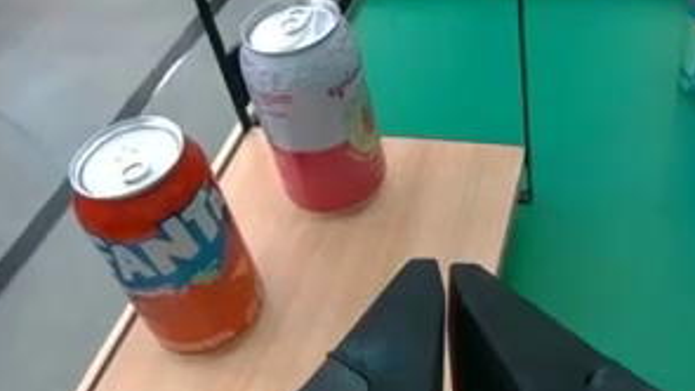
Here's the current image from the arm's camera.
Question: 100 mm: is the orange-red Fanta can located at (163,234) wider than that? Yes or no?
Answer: no

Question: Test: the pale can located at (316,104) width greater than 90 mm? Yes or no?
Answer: no

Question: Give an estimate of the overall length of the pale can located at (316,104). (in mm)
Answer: At its longest, the pale can located at (316,104) measures roughly 126 mm.

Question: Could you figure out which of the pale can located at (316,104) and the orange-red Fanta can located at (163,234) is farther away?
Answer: Of the pale can located at (316,104) and the orange-red Fanta can located at (163,234), the more remote from the camera is the pale can.

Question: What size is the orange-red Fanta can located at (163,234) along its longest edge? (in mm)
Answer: The estimate for the length of the orange-red Fanta can located at (163,234) is 125 mm.

